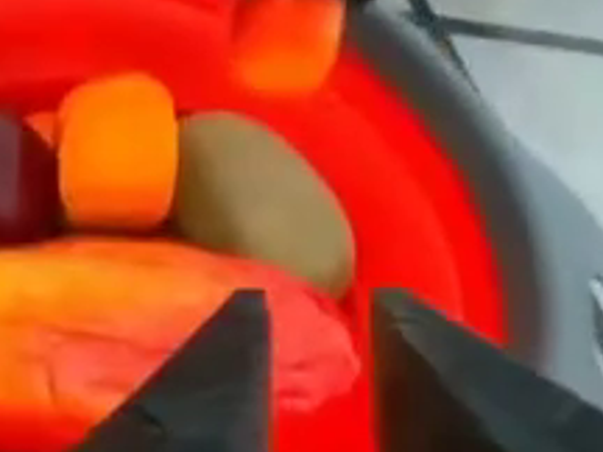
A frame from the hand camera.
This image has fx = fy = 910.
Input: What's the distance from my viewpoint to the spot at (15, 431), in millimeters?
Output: approximately 182 millimeters
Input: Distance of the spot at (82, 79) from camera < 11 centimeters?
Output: no
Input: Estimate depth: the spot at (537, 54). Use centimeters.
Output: approximately 256.4 centimeters
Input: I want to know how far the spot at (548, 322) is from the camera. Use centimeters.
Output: approximately 21.5 centimeters
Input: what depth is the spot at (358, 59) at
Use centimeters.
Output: approximately 27.4 centimeters
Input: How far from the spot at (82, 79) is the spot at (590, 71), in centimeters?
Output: approximately 253.8 centimeters
